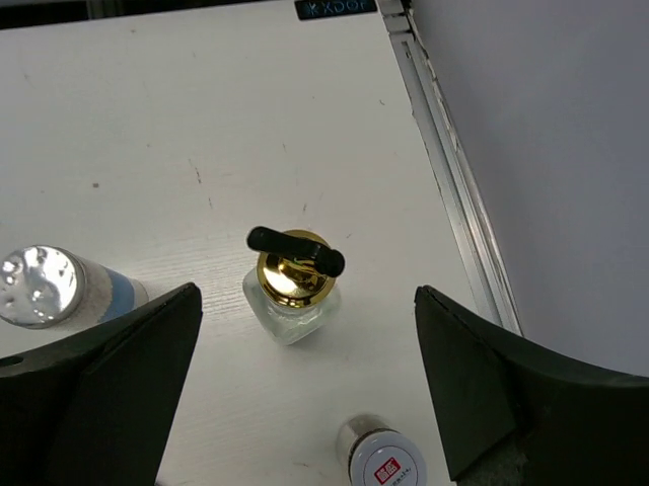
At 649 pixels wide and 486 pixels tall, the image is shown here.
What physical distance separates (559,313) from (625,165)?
17.9 centimetres

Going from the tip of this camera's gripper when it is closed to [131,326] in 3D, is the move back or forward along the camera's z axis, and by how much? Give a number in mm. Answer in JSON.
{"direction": "back", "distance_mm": 51}

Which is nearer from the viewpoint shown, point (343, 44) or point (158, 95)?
point (158, 95)

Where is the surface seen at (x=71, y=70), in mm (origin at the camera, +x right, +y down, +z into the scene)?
(-301, -213, 466)

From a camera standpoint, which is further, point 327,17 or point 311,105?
point 327,17

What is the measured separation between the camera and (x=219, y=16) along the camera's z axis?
1.658 ft

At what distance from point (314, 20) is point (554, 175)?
0.356m

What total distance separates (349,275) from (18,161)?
15.30 inches

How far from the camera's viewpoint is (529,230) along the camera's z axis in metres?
0.450

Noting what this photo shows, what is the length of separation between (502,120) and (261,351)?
37.3 centimetres

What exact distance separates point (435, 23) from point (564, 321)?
0.411 meters

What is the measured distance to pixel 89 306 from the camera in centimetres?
29.9

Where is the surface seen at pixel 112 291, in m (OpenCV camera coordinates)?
(-0.178, 0.035, 0.330)

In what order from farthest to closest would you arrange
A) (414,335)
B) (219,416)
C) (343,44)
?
(343,44) > (414,335) > (219,416)

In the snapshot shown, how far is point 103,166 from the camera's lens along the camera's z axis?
44.5 cm

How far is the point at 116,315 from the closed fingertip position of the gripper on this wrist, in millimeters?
268

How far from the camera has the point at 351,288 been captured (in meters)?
0.443

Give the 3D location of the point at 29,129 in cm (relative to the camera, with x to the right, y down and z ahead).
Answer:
(-33.4, -13.6, 44.5)

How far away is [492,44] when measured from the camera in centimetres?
43.7

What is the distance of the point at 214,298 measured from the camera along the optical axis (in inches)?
16.74

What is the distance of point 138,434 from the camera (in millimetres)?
100

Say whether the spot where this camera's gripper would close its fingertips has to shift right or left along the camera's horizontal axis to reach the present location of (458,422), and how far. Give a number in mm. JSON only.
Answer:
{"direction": "right", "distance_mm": 41}

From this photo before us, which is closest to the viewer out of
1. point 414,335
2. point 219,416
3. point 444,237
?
point 219,416

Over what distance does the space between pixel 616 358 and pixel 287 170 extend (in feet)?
1.273

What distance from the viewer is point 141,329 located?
0.100 metres

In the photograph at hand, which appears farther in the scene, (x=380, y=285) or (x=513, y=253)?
(x=513, y=253)

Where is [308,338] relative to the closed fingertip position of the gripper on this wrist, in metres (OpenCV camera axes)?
(-0.011, 0.080, 0.276)
